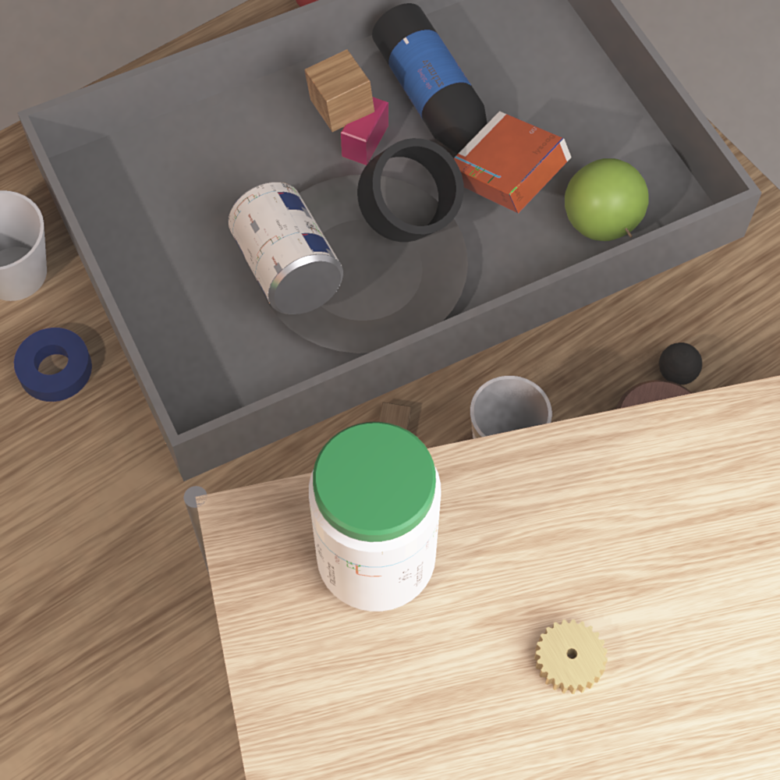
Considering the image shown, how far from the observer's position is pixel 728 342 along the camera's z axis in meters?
1.358

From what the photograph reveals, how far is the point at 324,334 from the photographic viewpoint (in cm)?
134.2

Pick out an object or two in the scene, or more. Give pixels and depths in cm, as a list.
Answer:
- ball [680,363]: 130.5 cm
- plate [381,269]: 138.7 cm

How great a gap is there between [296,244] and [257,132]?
236mm

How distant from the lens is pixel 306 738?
0.874 m

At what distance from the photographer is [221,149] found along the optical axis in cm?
145.7

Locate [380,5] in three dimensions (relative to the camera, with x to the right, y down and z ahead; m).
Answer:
(-0.010, -0.403, 1.491)

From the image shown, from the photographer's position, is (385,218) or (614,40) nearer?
(385,218)

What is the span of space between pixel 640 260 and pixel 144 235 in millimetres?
485

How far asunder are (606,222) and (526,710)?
0.602m

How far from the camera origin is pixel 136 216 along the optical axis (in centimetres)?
142.0

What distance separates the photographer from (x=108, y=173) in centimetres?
144.3

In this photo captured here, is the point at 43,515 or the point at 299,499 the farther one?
the point at 43,515

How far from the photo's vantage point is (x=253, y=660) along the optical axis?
2.941ft

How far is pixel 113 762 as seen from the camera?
1177 millimetres

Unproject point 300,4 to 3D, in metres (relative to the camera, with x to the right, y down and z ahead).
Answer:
(-0.095, -0.409, 1.511)

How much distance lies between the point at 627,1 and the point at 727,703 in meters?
1.945
